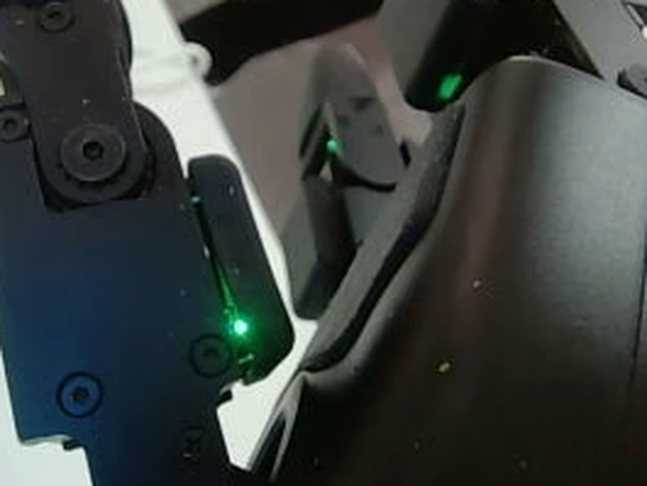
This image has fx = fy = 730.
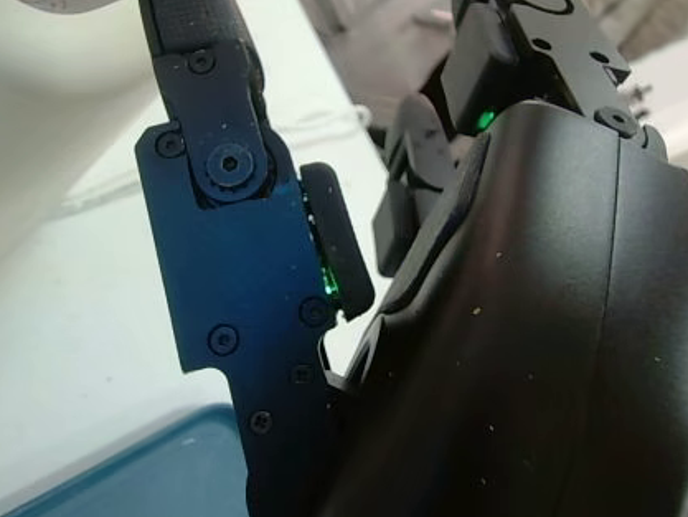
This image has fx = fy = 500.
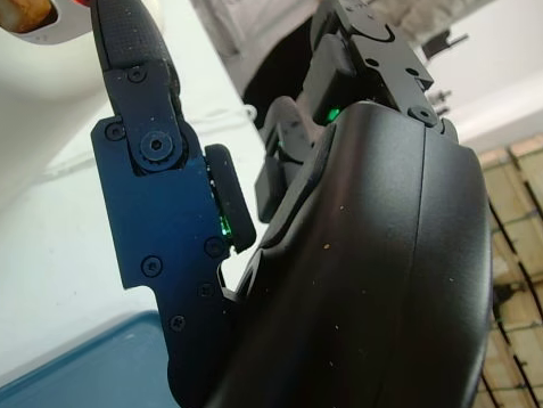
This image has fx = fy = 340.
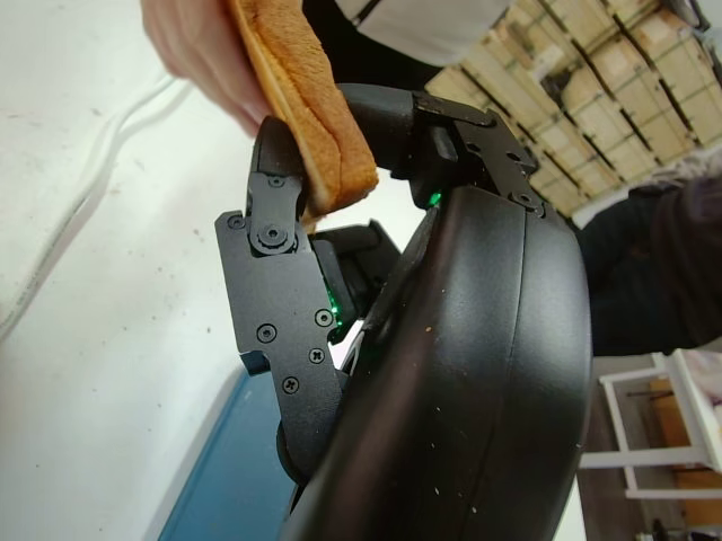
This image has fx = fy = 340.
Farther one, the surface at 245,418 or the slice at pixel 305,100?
surface at 245,418
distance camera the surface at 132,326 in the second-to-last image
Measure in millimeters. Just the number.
258
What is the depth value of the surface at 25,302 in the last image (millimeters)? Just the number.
178
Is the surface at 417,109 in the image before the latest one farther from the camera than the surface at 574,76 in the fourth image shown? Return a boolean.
false
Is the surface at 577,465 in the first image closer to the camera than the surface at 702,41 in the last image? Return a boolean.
true
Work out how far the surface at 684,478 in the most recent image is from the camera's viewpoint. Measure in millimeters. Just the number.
2083
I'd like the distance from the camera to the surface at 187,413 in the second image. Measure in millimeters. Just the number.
273
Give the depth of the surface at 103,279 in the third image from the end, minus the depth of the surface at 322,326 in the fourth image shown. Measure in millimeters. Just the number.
191
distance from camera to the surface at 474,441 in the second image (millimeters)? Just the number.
55
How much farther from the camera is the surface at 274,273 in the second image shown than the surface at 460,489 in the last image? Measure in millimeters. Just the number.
25
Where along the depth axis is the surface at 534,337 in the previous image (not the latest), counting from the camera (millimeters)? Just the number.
2595
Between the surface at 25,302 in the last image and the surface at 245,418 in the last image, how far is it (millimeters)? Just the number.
138
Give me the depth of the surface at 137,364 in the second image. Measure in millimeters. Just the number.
260
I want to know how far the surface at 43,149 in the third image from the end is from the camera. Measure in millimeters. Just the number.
143
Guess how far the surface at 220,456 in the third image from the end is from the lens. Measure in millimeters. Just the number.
273
